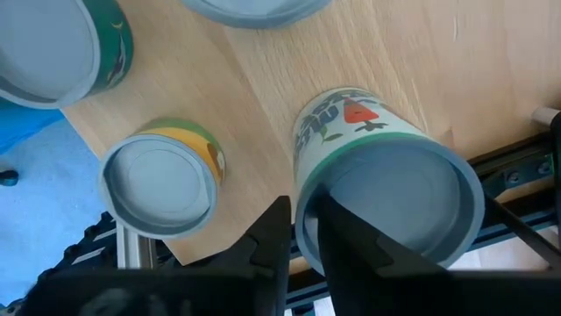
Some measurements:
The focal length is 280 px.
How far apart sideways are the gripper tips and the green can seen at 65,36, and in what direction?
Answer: left by 10.9cm
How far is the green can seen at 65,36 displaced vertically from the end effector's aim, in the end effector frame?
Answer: up by 6.2cm
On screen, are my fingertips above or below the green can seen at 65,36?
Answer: below
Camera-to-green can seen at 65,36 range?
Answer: 12.8cm
